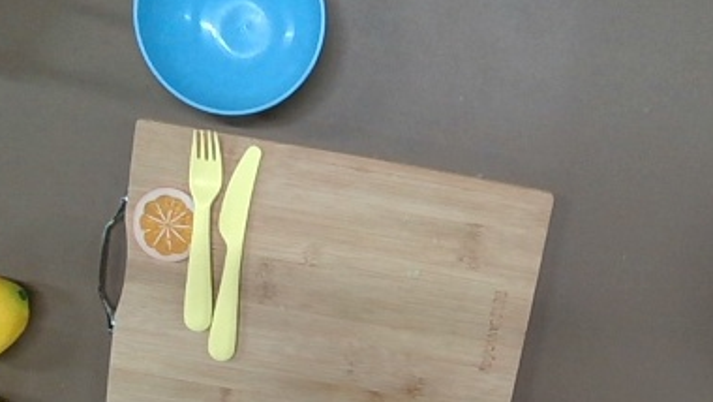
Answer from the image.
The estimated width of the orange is 4.7 centimetres.
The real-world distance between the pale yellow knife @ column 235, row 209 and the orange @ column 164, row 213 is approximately 5.7 centimetres.
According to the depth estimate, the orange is 57.0 centimetres from the camera.
